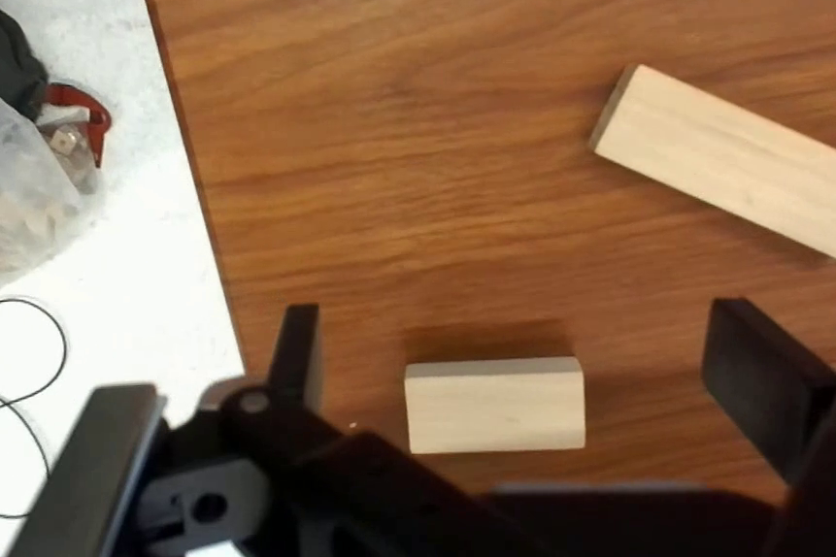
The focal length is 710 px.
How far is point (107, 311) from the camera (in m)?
1.090
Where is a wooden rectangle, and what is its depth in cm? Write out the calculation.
Location: (683, 137)
Edges: (727, 210), (767, 119)
Size in pixels = √((767 − 727)² + (210 − 119)²) = 99 px
Real size ≈ 2.9 cm
Depth = focal length × real size ÷ size in pixels = 710 × 2.9 ÷ 99 = 20.8 cm
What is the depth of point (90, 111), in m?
0.997
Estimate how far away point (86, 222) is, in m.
1.055
